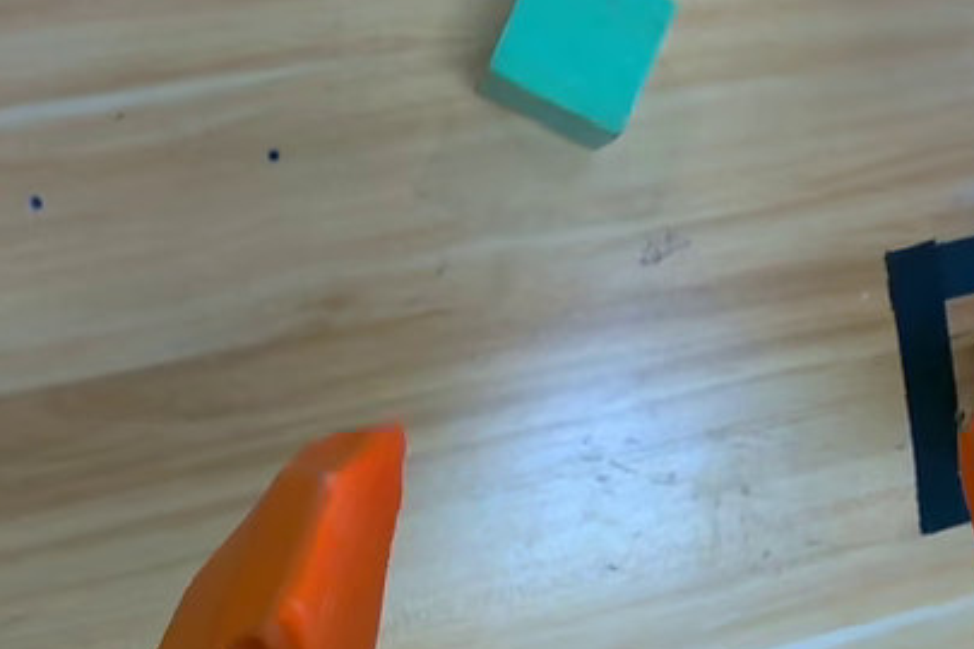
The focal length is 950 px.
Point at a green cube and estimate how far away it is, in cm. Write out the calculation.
Pixel: (583, 37)
Opposite edges: (511, 12), (647, 77)
Size in the image = √((647 − 511)² + (77 − 12)²) = 151 px
True size ≈ 4.0 cm
Depth = focal length × true size ÷ size in the image = 950 × 4.0 ÷ 151 = 25.2 cm
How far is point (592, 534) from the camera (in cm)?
31.6
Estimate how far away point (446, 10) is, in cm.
28.3
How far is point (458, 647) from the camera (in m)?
0.311
